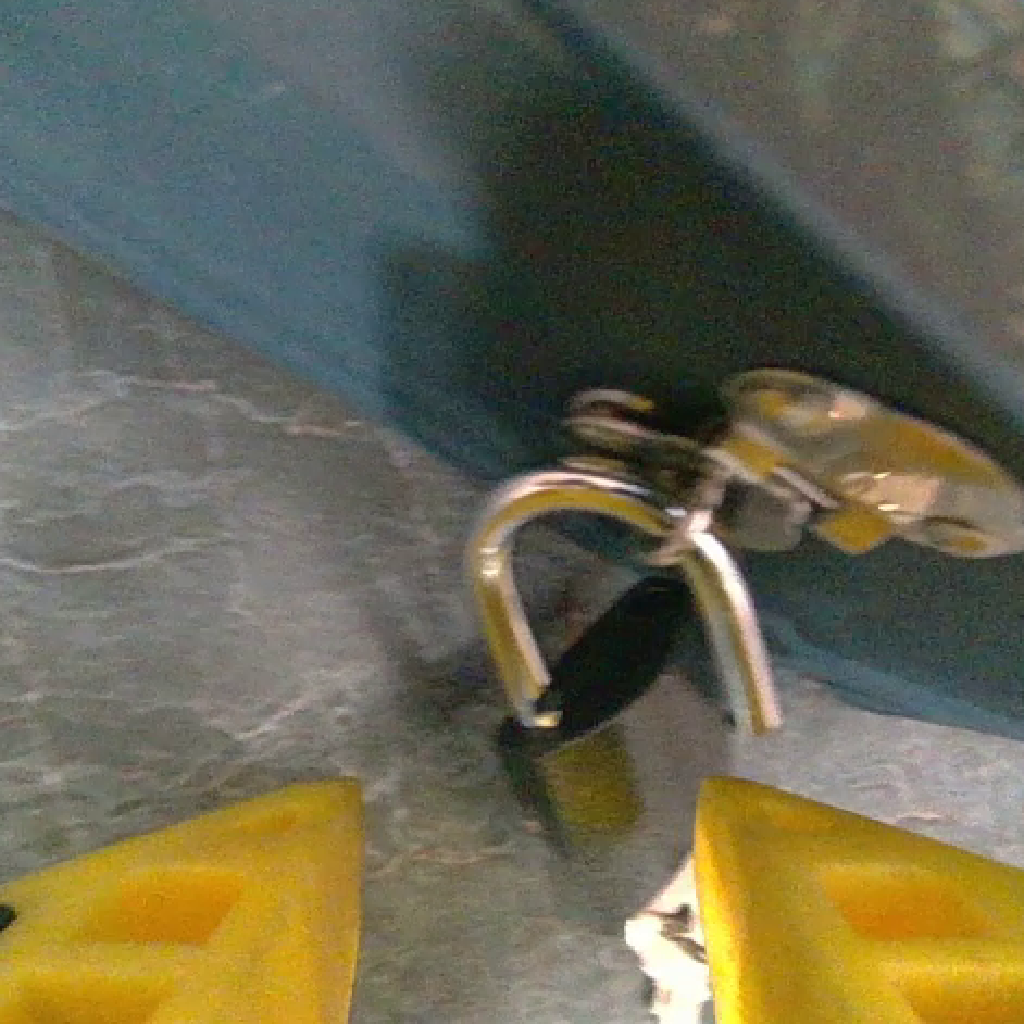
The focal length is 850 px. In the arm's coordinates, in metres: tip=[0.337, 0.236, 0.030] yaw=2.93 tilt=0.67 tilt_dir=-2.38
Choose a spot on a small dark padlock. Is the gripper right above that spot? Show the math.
Small dark padlock: pixel (612, 777)
Going straight down, the gripper lands at: (486, 788)
Error right in the picture ≈ 0.019 m
Error up in the picture ≈ -0.001 m
Picture right, in the arm's axes = (cos(yaw), sin(yaw)) = (cos(2.93), sin(2.93)) = (-0.978, 0.210)
Picture up, in the arm's axes = (-sin(yaw), cos(yaw)) = (-0.210, -0.978)
Move = error right × picture right + error up × picture up = 0.019 × (-0.978, 0.210) + (-0.001) × (-0.210, -0.978) = (-0.018, 0.005) m
New position = tip + move = (0.337, 0.236) + (-0.018, 0.005) = (0.319, 0.241) m
Distance to move = √((-0.018)² + 0.005²) = 0.019 m
Lined up (within 0.02 m)? 0.019 < 0.02, so yes
